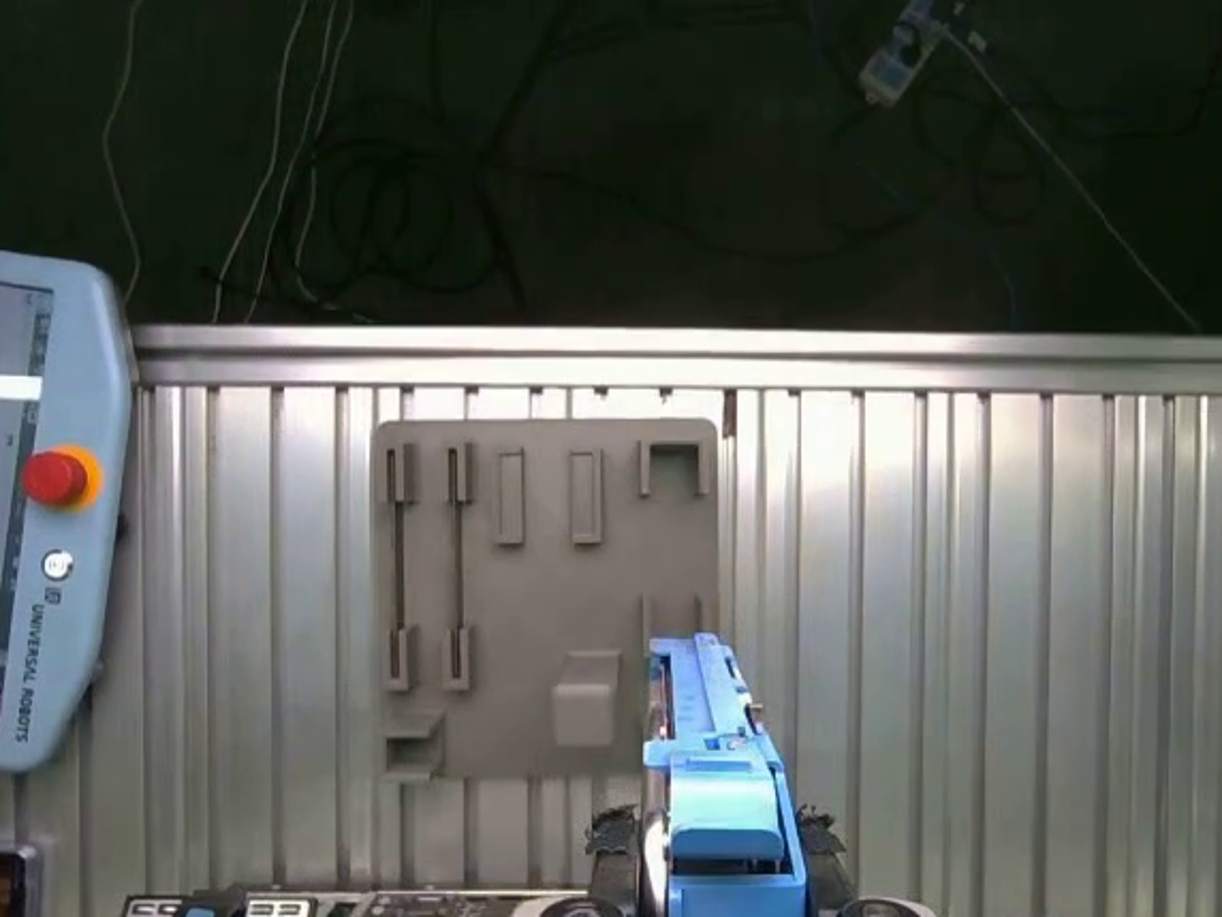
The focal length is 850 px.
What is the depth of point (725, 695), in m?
0.199
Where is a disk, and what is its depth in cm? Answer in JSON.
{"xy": [712, 749], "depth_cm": 15.6}
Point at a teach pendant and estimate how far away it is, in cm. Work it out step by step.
Pixel: (41, 537)
Edges: (54, 259), (54, 749)
Apparent size = 749 - 259 = 490 px
True size ≈ 28.2 cm
Depth = focal length × true size / apparent size = 850 × 28.2 / 490 = 48.9 cm
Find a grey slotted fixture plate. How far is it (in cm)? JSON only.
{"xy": [545, 599], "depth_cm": 51.4}
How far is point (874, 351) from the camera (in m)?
0.525
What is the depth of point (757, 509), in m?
0.527
